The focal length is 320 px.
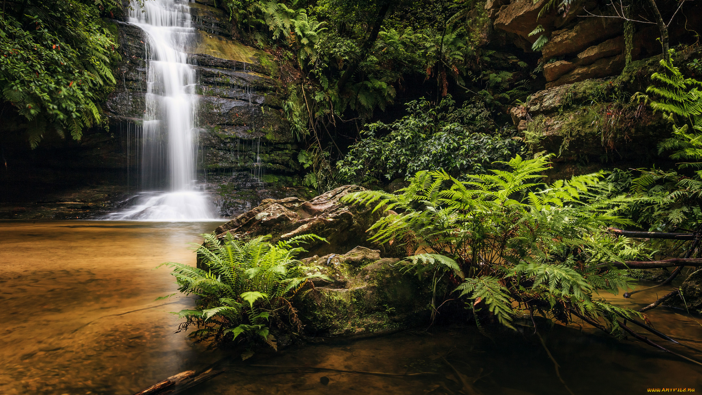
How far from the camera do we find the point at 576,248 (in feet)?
8.14

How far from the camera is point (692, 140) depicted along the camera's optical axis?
8.12 ft

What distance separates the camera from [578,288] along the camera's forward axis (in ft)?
5.41

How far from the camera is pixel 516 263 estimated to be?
6.65 feet

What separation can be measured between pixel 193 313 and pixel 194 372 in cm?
34

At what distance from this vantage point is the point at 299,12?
1184 centimetres

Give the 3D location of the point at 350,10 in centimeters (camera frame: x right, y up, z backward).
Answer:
(-2, 551, -930)

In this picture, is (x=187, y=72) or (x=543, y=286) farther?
(x=187, y=72)

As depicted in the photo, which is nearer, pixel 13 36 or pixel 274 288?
pixel 274 288

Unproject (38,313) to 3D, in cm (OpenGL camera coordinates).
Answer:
(-232, -86, -235)

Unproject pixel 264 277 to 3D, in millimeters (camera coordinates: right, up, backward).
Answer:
(-577, -530, -2109)

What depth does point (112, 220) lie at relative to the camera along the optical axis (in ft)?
27.6

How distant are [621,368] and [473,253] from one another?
0.96 metres

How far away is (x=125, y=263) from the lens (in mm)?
3928

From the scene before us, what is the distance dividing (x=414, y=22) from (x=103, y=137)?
456 inches

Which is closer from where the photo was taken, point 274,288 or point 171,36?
point 274,288

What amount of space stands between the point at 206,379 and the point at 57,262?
3514mm

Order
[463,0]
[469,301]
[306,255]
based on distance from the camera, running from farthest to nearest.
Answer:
[463,0] > [306,255] > [469,301]

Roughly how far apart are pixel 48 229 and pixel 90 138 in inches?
190

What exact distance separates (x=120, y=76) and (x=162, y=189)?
3.90 metres

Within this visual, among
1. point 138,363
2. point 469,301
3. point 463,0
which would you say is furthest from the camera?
point 463,0

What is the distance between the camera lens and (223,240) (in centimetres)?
302

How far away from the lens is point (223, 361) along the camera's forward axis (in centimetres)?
181
